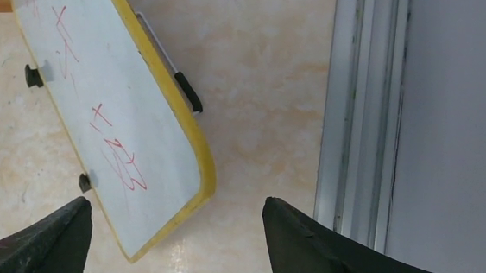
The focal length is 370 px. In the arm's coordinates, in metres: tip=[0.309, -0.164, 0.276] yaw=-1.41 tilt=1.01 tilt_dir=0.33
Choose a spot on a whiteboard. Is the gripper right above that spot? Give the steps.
Whiteboard: pixel (139, 142)
Going straight down, the gripper lands at: (200, 204)
Gap right in the image ≈ -0.047 m
Gap up in the image ≈ 0.037 m
Image right, in the arm's axes = (cos(yaw), sin(yaw)) = (cos(-1.41), sin(-1.41)) = (0.160, -0.987)
Image up, in the arm's axes = (-sin(yaw), cos(yaw)) = (0.987, 0.160)
Move = gap right · image right + gap up · image up = -0.047 · (0.160, -0.987) + 0.037 · (0.987, 0.160) = (0.029, 0.052) m
Target = tip + move = (0.309, -0.164) + (0.029, 0.052) = (0.338, -0.112) m
Distance to move = √(0.029² + 0.052²) = 0.060 m
Lined up (within 0.02 m)? 0.060 ≥ 0.02, so no
